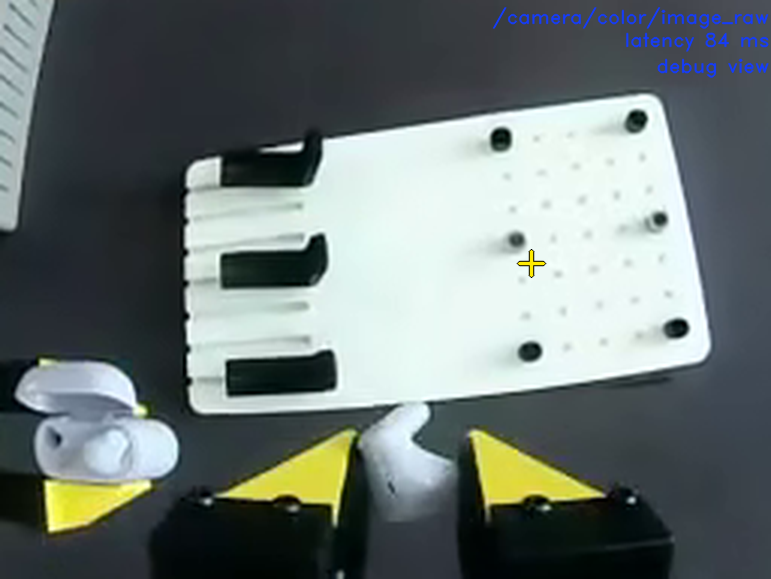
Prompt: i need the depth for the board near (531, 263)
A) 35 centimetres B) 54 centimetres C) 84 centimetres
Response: A)

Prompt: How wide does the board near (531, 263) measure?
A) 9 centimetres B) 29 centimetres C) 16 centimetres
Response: C)

